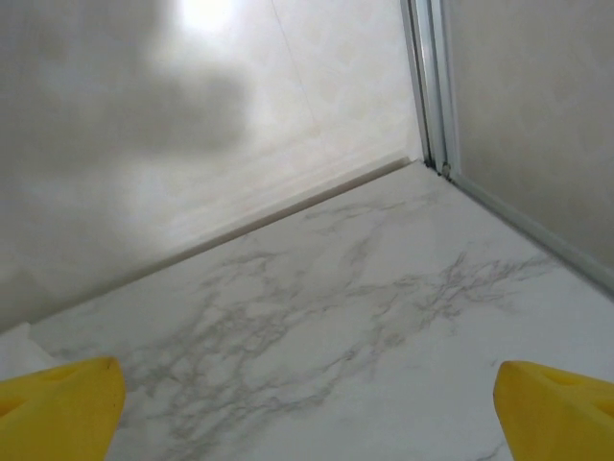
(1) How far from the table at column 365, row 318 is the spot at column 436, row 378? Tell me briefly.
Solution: About 8.1 cm apart.
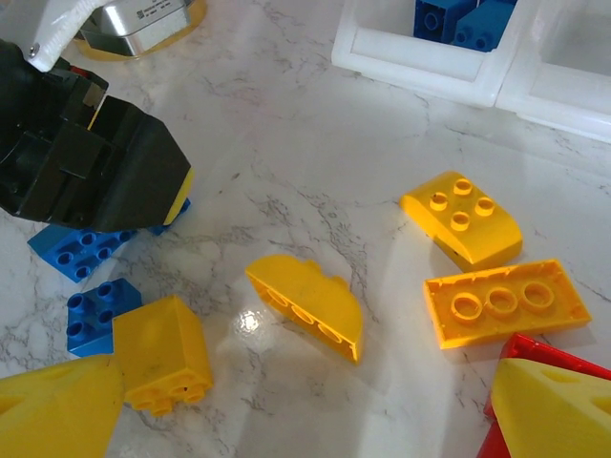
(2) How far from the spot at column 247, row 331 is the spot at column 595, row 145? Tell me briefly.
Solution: About 23.6 cm apart.
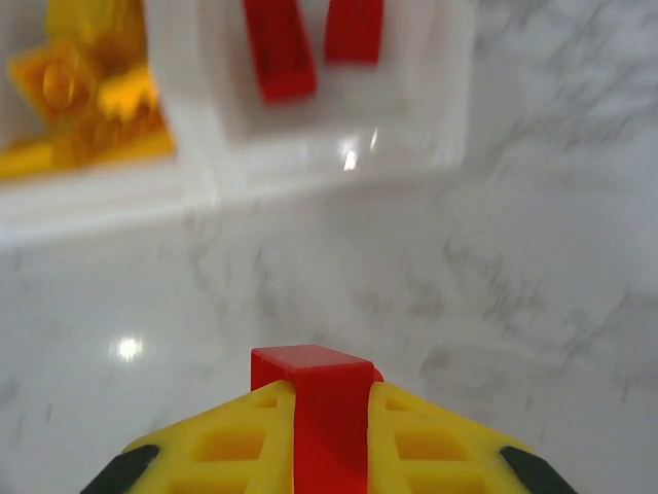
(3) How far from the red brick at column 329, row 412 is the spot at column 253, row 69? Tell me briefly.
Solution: About 21.9 cm apart.
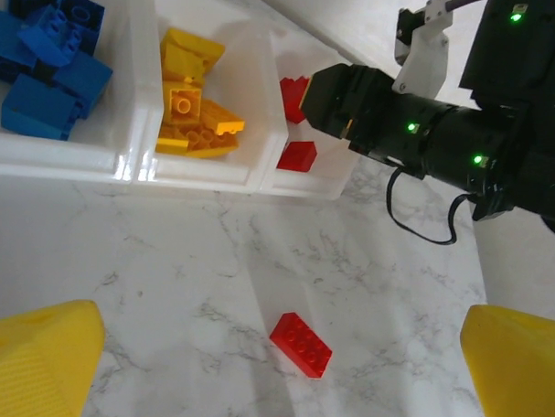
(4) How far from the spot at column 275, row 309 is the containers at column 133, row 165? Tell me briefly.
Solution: About 19.8 cm apart.
